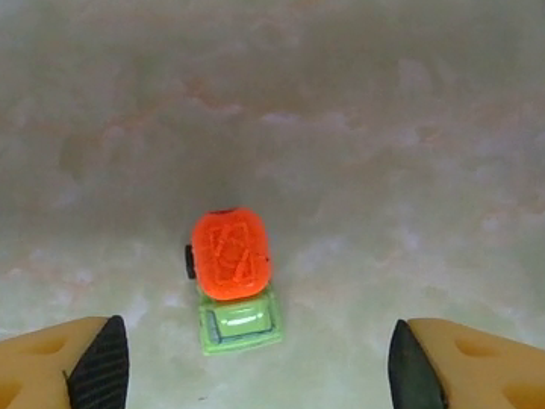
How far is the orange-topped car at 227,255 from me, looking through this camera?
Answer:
About 195 mm.
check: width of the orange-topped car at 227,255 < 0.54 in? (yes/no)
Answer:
No.
